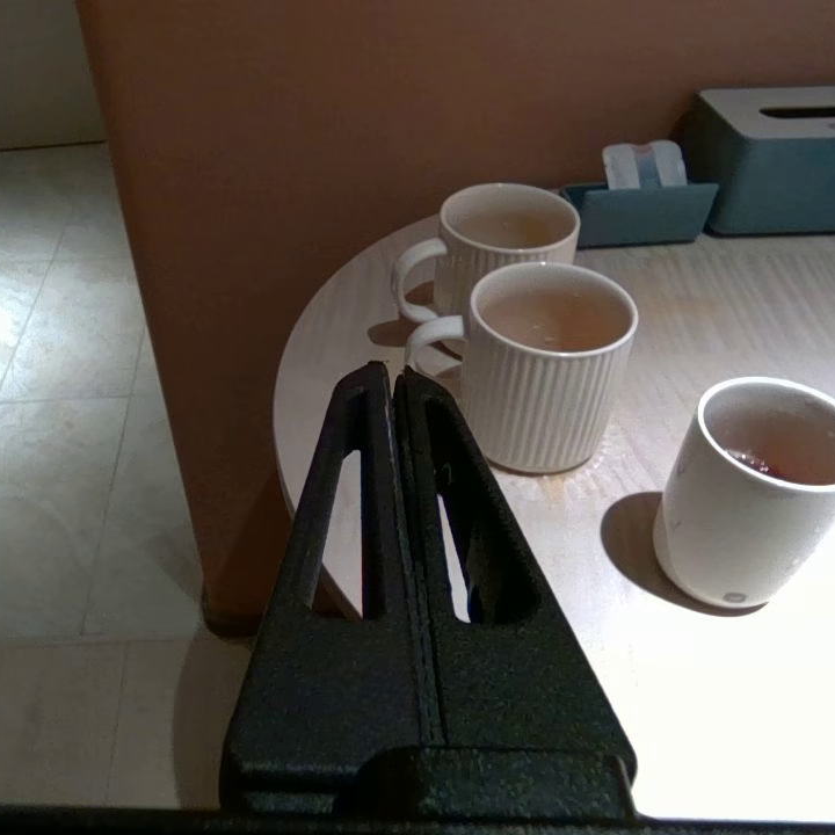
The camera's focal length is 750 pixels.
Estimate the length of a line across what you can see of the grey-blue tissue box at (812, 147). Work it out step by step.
Physical size ~ 13.3 cm
Opposite edges: (811, 88), (815, 232)
Apparent size = sqrt((815 - 811)**2 + (232 - 88)**2) = 144 px
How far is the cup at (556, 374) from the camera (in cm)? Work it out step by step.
Physical size ~ 11.5 cm
Opposite edges: (478, 281), (604, 431)
Apparent size = sqrt((604 - 478)**2 + (431 - 281)**2) = 196 px
Distance from the camera = focal length * physical size / apparent size = 750 * 11.5 / 196 = 44.0 cm
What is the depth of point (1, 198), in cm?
231.2
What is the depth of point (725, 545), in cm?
35.7
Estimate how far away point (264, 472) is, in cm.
101.4
